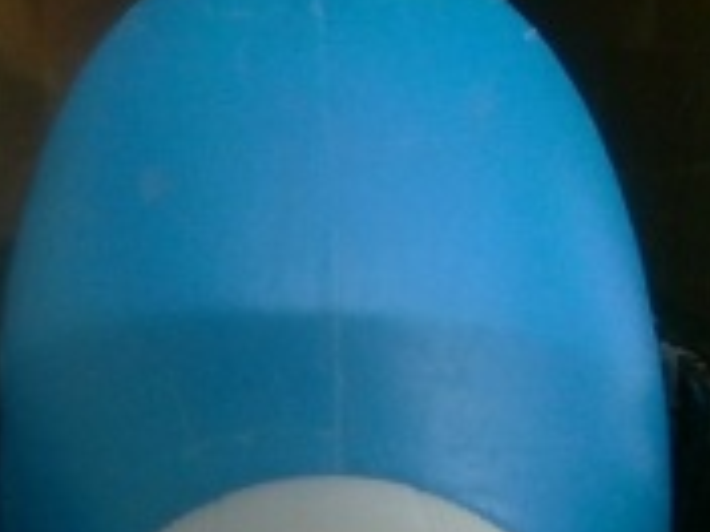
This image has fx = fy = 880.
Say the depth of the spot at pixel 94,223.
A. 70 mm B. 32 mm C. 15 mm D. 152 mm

A. 70 mm

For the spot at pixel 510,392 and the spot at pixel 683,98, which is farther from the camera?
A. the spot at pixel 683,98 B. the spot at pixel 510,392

A. the spot at pixel 683,98

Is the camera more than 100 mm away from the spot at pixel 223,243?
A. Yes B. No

B. No

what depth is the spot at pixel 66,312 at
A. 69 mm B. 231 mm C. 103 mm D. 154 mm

A. 69 mm

